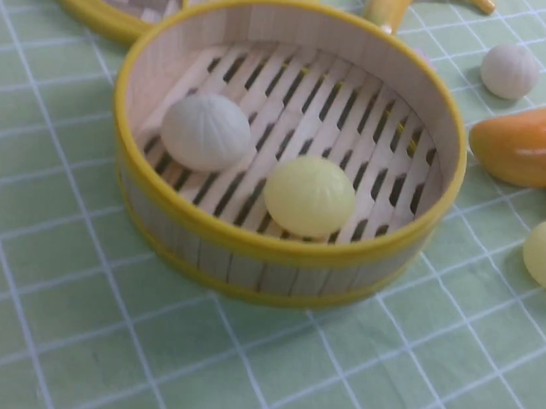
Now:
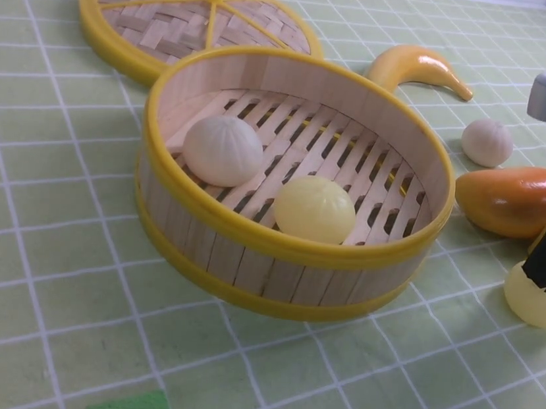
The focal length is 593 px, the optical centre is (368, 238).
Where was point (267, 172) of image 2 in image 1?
[258, 146]
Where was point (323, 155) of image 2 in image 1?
[321, 116]
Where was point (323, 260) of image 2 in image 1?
[316, 258]
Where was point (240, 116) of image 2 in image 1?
[226, 79]
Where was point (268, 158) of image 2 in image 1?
[258, 131]
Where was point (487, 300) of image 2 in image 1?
[504, 264]
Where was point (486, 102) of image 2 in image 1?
[511, 13]
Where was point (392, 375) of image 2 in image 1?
[400, 360]
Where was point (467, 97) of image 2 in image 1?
[488, 10]
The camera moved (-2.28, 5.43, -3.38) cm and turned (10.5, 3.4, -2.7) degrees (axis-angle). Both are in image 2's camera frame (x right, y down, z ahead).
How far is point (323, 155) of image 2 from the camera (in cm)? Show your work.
Match in image 1: (321, 116)
Lens distortion: small
Corrected for the turn = (321, 116) rotated by (-10.5, -3.4, 2.7) degrees = (290, 223)
Shift in y = 223 - 155 = 68 px
Pixels from centre = 223 - 238 = -15 px
Depth = (focal length * move down - pixels from centre * move ahead) / shift = (593 * 5.43 - (-15) * (-3.38)) / 68 = (3219.99 - 50.7) / 68 = 3169.29 / 68 = 46.6 cm
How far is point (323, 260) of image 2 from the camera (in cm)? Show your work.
Match in image 1: (316, 258)
Lens distortion: small
Corrected for the turn = (316, 258) rotated by (-10.5, -3.4, 2.7) degrees = (275, 366)
Shift in y = 366 - 260 = 106 px
Pixels from centre = 366 - 238 = 128 px
Depth = (focal length * move down - pixels from centre * move ahead) / shift = (593 * 5.43 - 128 * (-3.38)) / 106 = (3219.99 - (-432.64)) / 106 = 3652.63 / 106 = 34.5 cm
